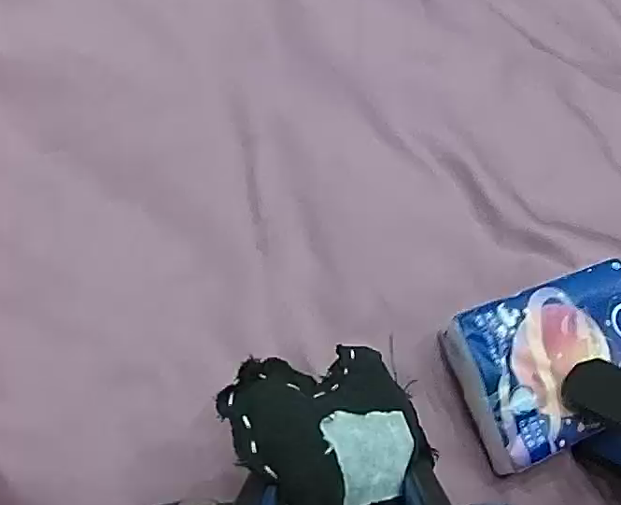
Operator: At which pixel can you see a pink bedsheet, and how far away, in millimetres?
Robot: (213,110), 259 mm
Operator: How far into the scene is point (477,169), counting from the camera? Roughly is fine.
Robot: Approximately 268 mm
Operator: Let me know whether point (363,205) is farther from the camera than 150 mm.
Robot: Yes
Operator: Is the tissue pack in excess of 500 mm from the lens?
Robot: No
